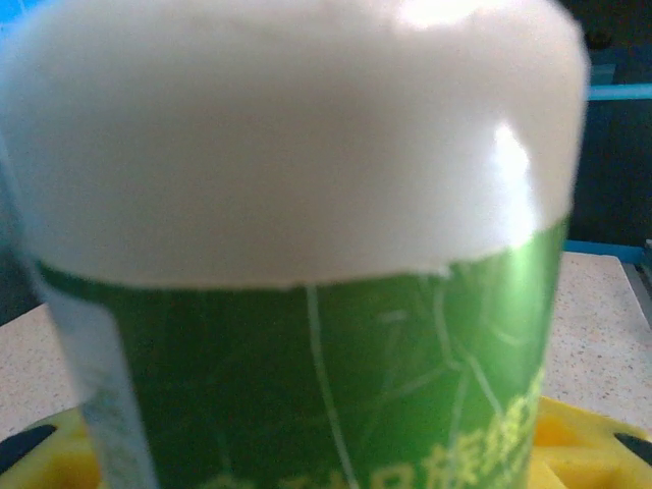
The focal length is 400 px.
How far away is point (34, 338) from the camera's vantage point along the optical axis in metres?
0.459

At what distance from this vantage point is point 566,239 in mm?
610

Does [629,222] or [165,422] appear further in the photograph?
[629,222]

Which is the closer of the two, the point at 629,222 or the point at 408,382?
the point at 408,382

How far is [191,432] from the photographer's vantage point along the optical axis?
1.92 inches

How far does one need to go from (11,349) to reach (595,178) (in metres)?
0.776

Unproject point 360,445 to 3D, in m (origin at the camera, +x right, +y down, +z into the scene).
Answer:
(0.004, 0.025, 0.050)

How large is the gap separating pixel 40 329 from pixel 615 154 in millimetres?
779

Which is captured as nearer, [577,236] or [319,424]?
[319,424]

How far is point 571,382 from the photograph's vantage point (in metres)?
0.341

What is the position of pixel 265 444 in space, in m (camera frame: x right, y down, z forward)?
(-0.008, 0.025, 0.049)

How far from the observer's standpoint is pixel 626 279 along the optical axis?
1.586 feet

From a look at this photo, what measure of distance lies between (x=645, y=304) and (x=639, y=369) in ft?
0.462

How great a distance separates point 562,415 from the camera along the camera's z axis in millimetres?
66

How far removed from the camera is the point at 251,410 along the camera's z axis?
4.8 cm

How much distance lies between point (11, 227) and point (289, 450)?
0.589 metres

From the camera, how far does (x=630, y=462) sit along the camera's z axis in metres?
0.054
